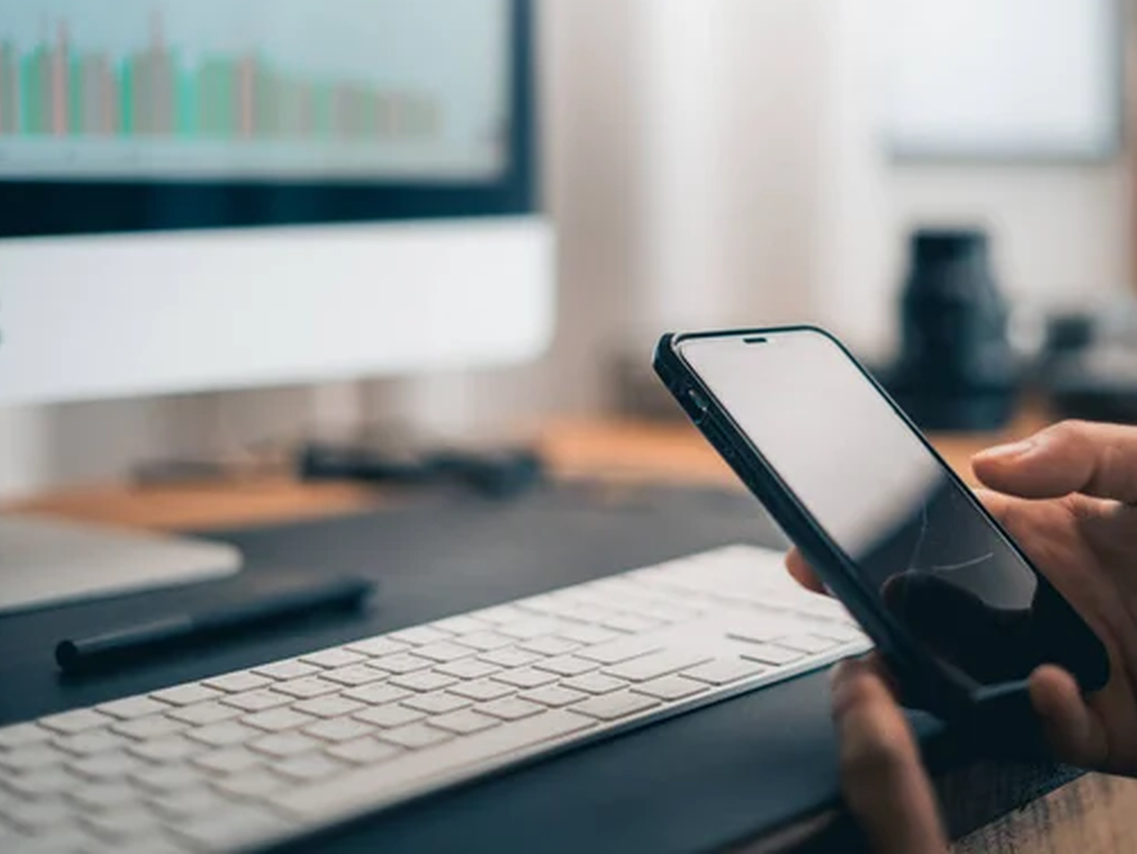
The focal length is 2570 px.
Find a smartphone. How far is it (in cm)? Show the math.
Location: (882, 517)
Edge pixels: (705, 336), (1086, 689)
Size in the image = √((1086 − 705)² + (689 − 336)²) = 519 px
Physical size ≈ 14.7 cm
Depth = focal length × physical size / size in the image = 2570 × 14.7 / 519 = 72.8 cm
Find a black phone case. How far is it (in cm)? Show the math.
Location: (845, 581)
Edge pixels: (664, 336), (1027, 757)
Size in the image = √((1027 − 664)² + (757 − 336)²) = 556 px
Physical size ≈ 15.1 cm
Depth = focal length × physical size / size in the image = 2570 × 15.1 / 556 = 69.8 cm
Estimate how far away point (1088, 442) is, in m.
0.77
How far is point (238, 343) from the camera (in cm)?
99.1
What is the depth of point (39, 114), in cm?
90.5
